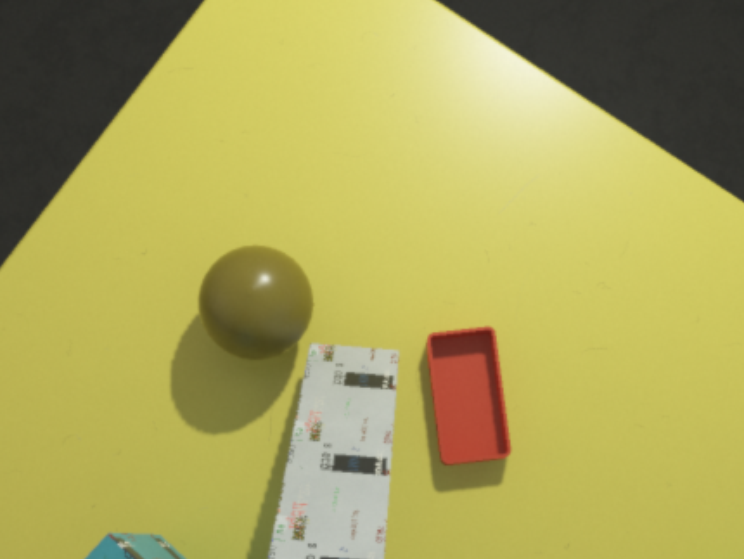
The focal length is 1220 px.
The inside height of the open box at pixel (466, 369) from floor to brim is 1.3 cm.
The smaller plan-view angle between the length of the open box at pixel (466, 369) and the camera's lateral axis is 83 deg.
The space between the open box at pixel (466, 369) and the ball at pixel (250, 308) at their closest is 5.9 cm.
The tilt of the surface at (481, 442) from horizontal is 0 deg.
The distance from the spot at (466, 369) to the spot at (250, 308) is 12.0 cm.
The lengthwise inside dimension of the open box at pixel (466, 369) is 6.3 cm.
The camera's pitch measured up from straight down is 12 deg.
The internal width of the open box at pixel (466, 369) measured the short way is 3.1 cm.
